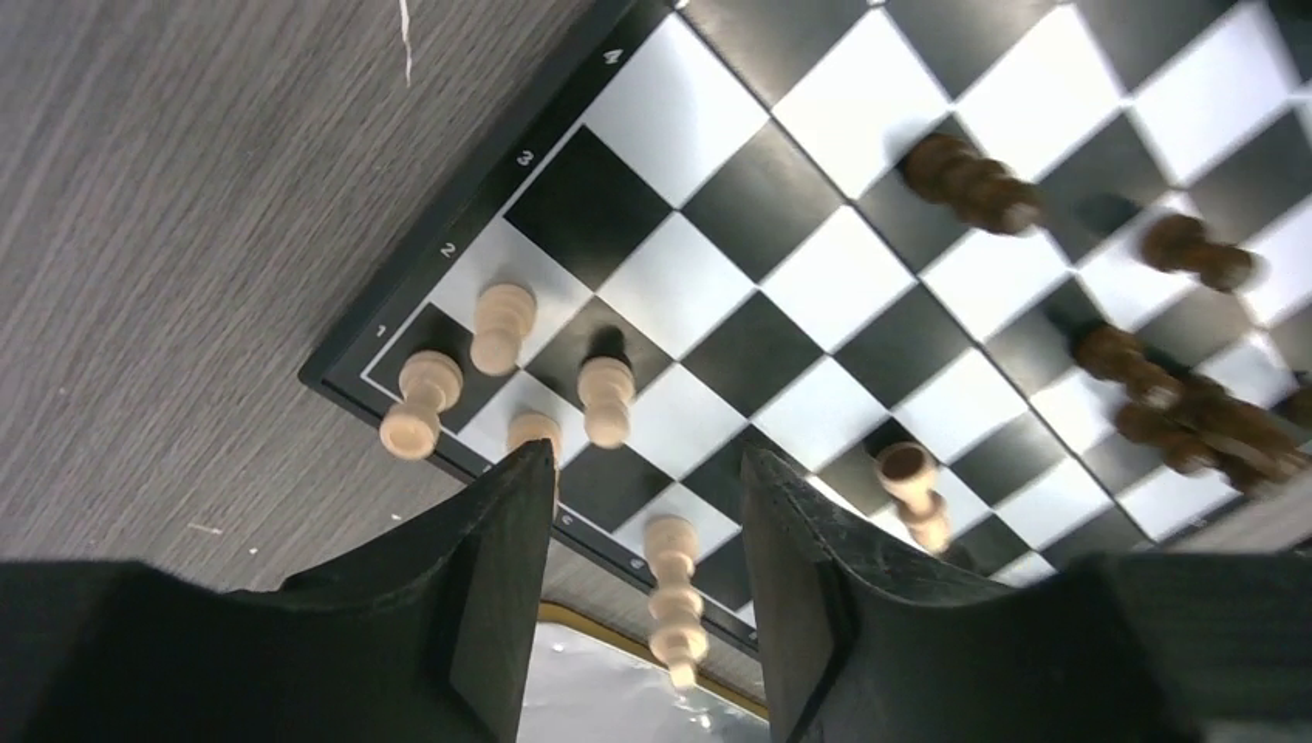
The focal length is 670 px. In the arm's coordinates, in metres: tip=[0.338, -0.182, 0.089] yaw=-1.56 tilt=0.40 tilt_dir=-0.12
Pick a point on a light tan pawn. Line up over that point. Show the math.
Light tan pawn: pixel (430, 372)
Going straight down, the gripper lands at: (634, 357)
Gap right in the picture ≈ -0.056 m
Gap up in the picture ≈ 0.001 m
Picture right, in the arm's axes = (cos(yaw), sin(yaw)) = (cos(-1.56), sin(-1.56)) = (0.011, -1.000)
Picture up, in the arm's axes = (-sin(yaw), cos(yaw)) = (1.000, 0.011)
Move = gap right × picture right + gap up × picture up = -0.056 × (0.011, -1.000) + 0.001 × (1.000, 0.011) = (0.000, 0.056) m
Goal = tip + move = (0.338, -0.182) + (0.000, 0.056) = (0.338, -0.126) m
Length of the move = √(0.000² + 0.056²) = 0.056 m
Already lined up (within 0.02 m)? 0.056 ≥ 0.02, so no
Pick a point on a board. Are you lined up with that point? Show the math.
Board: pixel (681, 194)
Going straight down, the gripper lands at: (634, 357)
Gap right in the picture ≈ 0.013 m
Gap up in the picture ≈ 0.047 m
Picture right, in the arm's axes = (cos(yaw), sin(yaw)) = (cos(-1.56), sin(-1.56)) = (0.011, -1.000)
Picture up, in the arm's axes = (-sin(yaw), cos(yaw)) = (1.000, 0.011)
Move = gap right × picture right + gap up × picture up = 0.013 × (0.011, -1.000) + 0.047 × (1.000, 0.011) = (0.047, -0.012) m
Goal = tip + move = (0.338, -0.182) + (0.047, -0.012) = (0.385, -0.194) m
Length of the move = √(0.047² + (-0.012)²) = 0.049 m
Lined up (within 0.02 m)? 0.049 ≥ 0.02, so no
